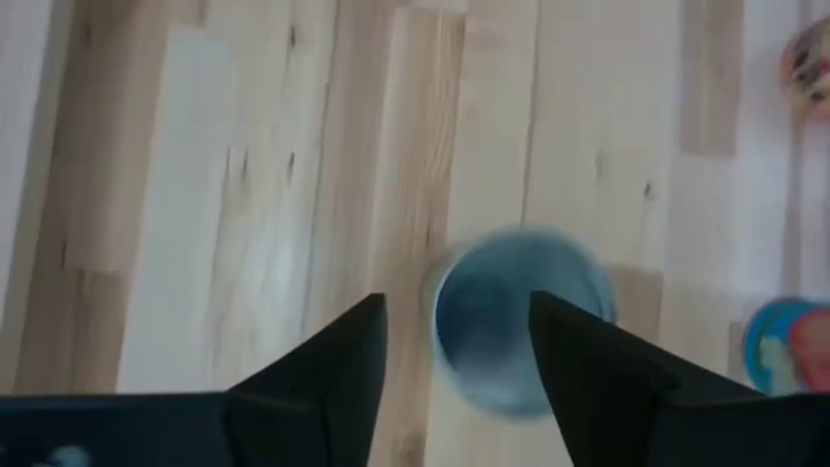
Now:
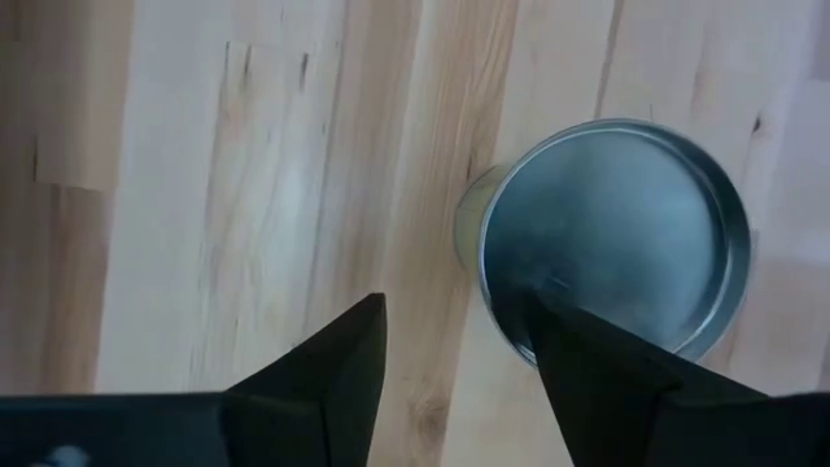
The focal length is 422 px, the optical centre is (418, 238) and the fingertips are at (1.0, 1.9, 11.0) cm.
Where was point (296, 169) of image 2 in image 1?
[287, 246]
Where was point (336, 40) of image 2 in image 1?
[316, 142]
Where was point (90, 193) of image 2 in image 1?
[110, 277]
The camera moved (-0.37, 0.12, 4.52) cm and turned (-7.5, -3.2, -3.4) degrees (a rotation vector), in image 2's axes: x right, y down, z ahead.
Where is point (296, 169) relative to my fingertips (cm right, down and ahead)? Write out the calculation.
Match in image 1: (287, 246)
Lens distortion: small
With the camera's turn undone = (287, 246) rotated by (7.5, 3.2, 3.4) degrees = (313, 184)
Parallax in x = 313 - 296 = 17 px
Pixels from centre = 313 - 418 = -105 px
Depth = (focal length * move right - pixels from centre * move ahead) / parallax = (422 * (-0.37) - (-105) * 4.52) / 17 = (-156.14 - (-474.6)) / 17 = 318.46 / 17 = 18.7 cm
Right of the camera = (x - centre x) * depth / focal length = (296 - 418) * 18.7 / 422 = -5.4 cm
Down from the camera = (y - centre y) * depth / focal length = (169 - 238) * 18.7 / 422 = -3.1 cm
From the fingertips = (right, down, depth) - fingertips = (-5.4, -3.1, 18.7) - (1.0, 1.9, 11.0) = (-6.4, -5.0, 7.7) cm
Between the fingers? no
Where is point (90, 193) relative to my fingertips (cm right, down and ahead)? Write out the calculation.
Match in image 1: (110, 277)
Lens distortion: small
With the camera's turn undone = (110, 277) rotated by (7.5, 3.2, 3.4) degrees = (145, 204)
Parallax in x = 145 - 90 = 55 px
Pixels from centre = 145 - 418 = -273 px
Depth = (focal length * move right - pixels from centre * move ahead) / parallax = (422 * (-0.37) - (-273) * 4.52) / 55 = (-156.14 - (-1233.96)) / 55 = 1077.82 / 55 = 19.6 cm
Right of the camera ~ -15.5 cm
Down from the camera ~ -2.1 cm
From the fingertips = (right, down, depth) - fingertips = (-15.5, -2.1, 19.6) - (1.0, 1.9, 11.0) = (-16.5, -4.0, 8.6) cm
Between the fingers? no
